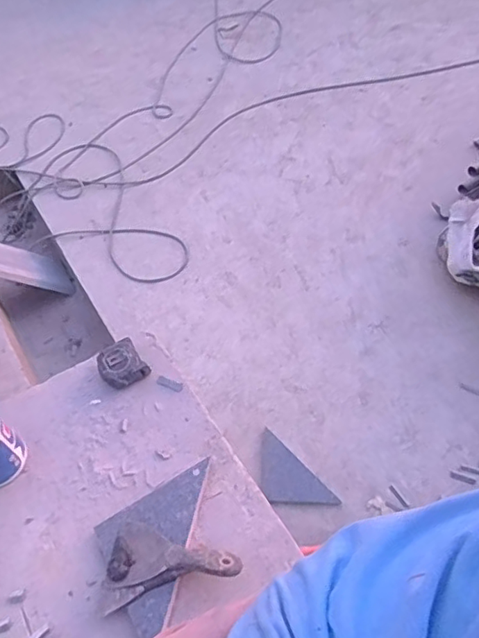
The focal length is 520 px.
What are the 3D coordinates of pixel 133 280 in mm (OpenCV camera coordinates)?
(-401, -146, 1974)

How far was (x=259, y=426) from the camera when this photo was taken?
1571mm

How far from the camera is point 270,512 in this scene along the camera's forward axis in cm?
84.5

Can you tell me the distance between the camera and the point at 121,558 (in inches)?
30.79

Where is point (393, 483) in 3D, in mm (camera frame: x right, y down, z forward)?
(431, 462, 1471)

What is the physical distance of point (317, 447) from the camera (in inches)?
60.86

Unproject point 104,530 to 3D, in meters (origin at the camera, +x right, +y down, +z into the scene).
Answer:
(-0.214, 0.335, 0.826)

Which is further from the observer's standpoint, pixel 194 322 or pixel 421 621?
pixel 194 322

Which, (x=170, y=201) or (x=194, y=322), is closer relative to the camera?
(x=194, y=322)

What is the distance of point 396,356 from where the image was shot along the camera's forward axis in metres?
1.723

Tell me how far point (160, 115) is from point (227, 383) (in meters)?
1.652

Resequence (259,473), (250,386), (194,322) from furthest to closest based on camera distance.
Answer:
1. (194,322)
2. (250,386)
3. (259,473)

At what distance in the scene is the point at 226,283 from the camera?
1935 millimetres

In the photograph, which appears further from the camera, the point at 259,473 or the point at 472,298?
the point at 472,298

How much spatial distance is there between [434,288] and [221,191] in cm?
98.7

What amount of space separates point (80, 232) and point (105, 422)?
139.4 cm

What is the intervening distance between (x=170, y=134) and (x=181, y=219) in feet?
2.132

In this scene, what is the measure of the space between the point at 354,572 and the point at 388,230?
1931mm

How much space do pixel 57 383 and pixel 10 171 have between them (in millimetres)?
1847

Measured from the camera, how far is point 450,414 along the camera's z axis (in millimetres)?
1575

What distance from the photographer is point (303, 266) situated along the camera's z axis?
1997 millimetres

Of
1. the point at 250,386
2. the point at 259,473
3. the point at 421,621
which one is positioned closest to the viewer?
the point at 421,621

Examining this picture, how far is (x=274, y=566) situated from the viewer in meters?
0.795
